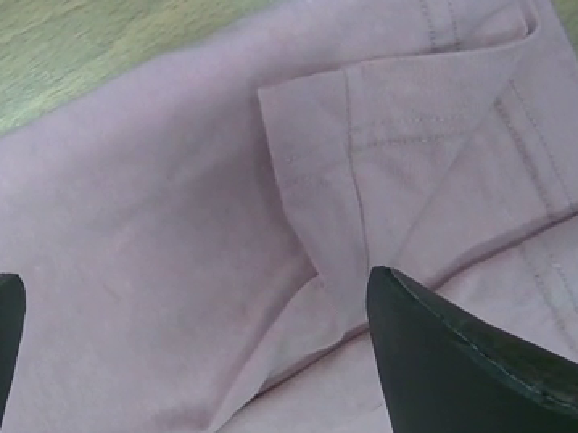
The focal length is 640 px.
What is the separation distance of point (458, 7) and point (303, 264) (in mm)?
89

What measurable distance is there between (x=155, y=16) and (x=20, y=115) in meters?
0.054

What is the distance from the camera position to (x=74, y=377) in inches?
8.48

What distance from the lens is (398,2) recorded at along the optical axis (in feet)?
0.606

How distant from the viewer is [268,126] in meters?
0.190

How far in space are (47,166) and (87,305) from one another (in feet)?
0.159

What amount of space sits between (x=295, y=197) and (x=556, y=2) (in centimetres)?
9.4

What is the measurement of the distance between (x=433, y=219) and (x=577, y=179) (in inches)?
1.72

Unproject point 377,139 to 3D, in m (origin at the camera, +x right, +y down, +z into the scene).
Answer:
(0.026, -0.023, 0.195)

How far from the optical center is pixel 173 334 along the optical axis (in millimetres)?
212

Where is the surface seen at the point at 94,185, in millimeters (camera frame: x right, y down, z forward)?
(-63, -10, 200)

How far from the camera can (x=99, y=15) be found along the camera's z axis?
0.189 m

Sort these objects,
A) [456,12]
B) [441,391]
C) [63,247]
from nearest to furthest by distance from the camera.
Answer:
1. [441,391]
2. [456,12]
3. [63,247]

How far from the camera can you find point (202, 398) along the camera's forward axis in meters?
0.218

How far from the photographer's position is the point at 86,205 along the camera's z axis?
0.202 meters

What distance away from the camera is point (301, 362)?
21.5cm

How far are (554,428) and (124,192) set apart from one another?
6.13 inches

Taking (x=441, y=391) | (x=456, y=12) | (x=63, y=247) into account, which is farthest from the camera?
(x=63, y=247)

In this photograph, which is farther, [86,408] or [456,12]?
[86,408]

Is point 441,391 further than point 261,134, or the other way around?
point 261,134

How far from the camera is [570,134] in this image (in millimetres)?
198

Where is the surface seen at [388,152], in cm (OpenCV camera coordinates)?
(3.0, -2.0, 19.7)

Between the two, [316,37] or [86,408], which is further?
[86,408]
